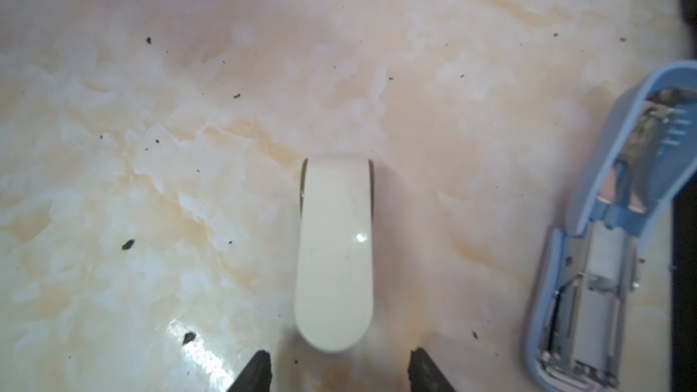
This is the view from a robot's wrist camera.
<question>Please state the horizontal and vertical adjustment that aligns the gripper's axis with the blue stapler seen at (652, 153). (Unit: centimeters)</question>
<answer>11.7 centimeters to the right, 6.1 centimeters up</answer>
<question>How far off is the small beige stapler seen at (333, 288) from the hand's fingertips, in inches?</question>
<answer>1.3 inches</answer>
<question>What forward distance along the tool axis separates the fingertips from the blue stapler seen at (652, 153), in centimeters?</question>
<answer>3.4 centimeters</answer>
